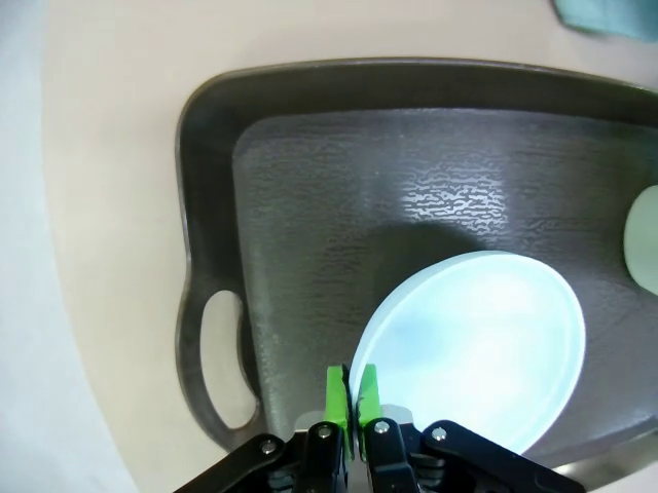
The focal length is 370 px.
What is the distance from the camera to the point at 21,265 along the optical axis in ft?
0.594

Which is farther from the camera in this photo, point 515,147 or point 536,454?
point 536,454

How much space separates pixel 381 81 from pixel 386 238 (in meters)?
0.076

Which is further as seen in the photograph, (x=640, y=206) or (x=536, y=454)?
(x=536, y=454)

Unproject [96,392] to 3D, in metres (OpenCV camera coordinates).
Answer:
(-0.149, 0.091, 0.203)

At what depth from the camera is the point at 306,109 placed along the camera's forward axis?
0.544 ft

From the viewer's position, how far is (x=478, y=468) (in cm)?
7.8

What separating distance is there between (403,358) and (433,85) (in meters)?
0.127

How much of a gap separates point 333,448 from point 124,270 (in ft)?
0.491

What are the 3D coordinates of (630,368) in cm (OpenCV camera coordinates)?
(24.7, 9.1, 21.5)

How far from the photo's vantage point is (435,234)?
0.603 ft

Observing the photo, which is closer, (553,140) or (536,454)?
(553,140)

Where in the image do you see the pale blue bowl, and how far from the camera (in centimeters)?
(473, 349), 16.4 centimeters

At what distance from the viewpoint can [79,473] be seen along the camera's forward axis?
0.227 metres

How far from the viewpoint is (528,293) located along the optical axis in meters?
0.152

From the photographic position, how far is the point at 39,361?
7.78 inches

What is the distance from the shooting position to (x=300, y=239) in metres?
0.183

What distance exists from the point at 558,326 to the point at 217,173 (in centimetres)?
18.2
